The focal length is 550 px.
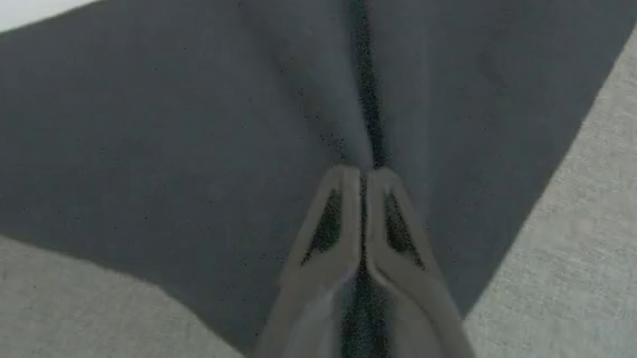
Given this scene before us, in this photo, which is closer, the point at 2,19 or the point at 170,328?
the point at 170,328

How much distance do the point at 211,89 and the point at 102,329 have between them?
7.3 centimetres

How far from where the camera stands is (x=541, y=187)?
0.576 feet

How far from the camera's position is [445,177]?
165 millimetres

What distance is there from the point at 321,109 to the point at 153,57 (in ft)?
0.18

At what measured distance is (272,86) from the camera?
0.17m

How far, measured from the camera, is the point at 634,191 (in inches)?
7.09

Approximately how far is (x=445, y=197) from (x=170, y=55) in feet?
0.31

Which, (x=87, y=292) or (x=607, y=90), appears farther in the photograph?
(x=607, y=90)

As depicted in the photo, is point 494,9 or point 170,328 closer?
point 170,328

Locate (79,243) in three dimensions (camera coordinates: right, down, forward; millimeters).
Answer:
(-65, 18, 154)

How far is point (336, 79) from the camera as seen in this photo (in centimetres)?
16.2

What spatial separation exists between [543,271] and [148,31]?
0.479 ft

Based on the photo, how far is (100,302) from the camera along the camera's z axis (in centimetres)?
15.2

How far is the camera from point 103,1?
0.18 m

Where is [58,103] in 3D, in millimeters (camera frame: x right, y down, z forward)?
(-78, -23, 165)

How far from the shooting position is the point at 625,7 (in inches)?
7.69

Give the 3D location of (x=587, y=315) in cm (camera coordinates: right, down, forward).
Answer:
(8.2, 4.1, 16.7)

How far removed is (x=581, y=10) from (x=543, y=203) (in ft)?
0.23

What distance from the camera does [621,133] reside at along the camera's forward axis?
0.19 m
